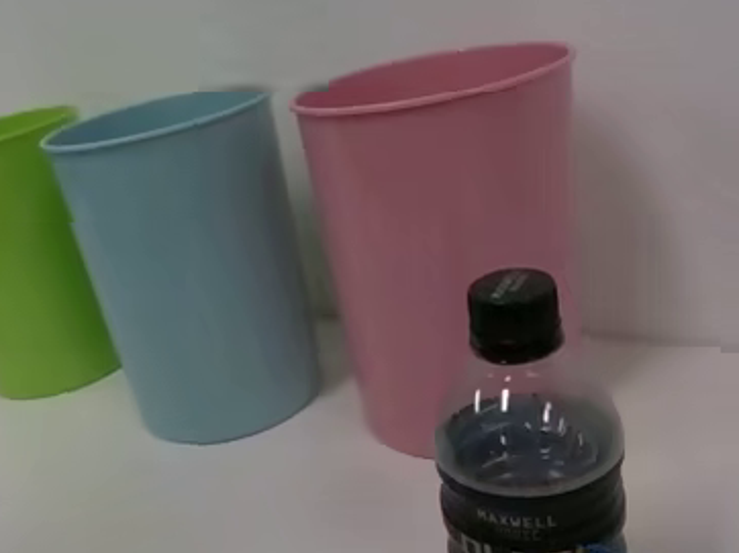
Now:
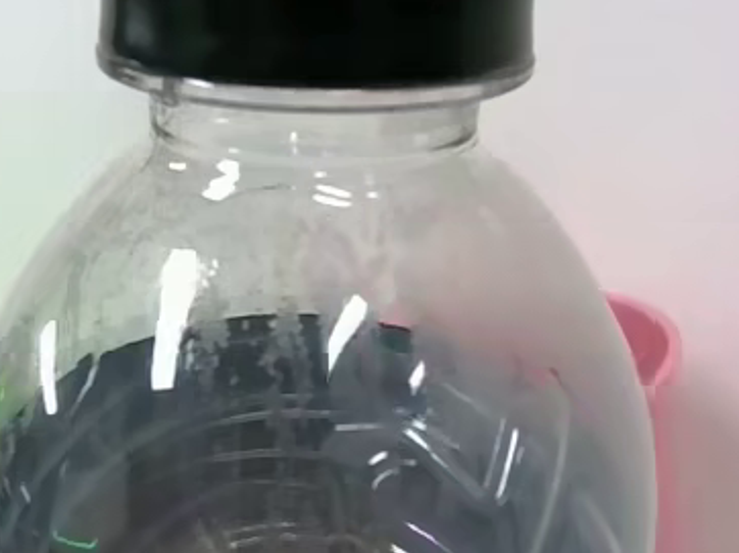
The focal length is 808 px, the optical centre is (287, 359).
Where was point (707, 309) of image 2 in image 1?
[614, 64]
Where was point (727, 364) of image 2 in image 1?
[624, 110]
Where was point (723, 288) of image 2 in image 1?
[627, 48]
